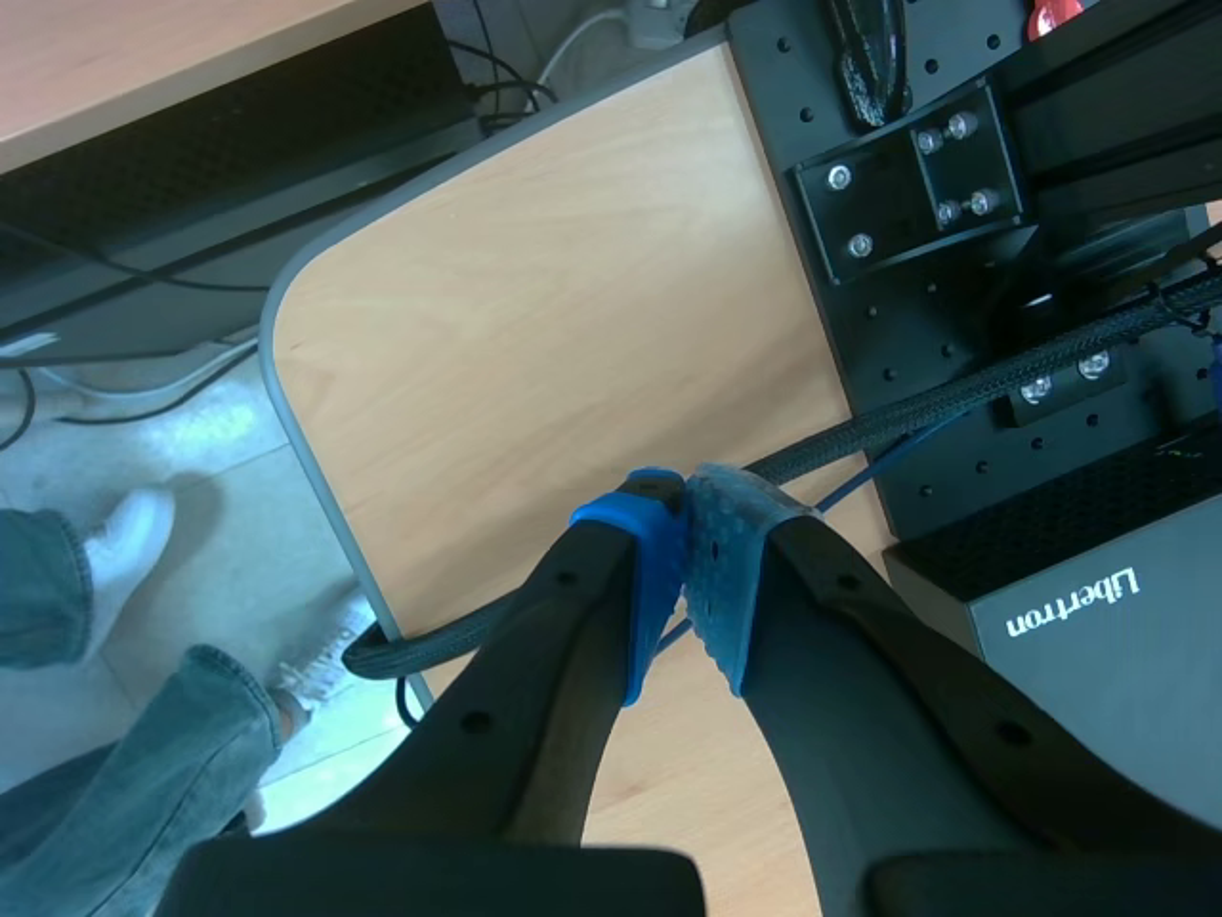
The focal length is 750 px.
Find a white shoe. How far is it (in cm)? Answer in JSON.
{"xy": [115, 535], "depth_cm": 89.7}
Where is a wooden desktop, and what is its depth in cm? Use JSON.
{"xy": [556, 325], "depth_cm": 33.4}
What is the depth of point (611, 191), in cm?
32.6
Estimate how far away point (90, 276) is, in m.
0.490
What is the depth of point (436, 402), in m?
0.334
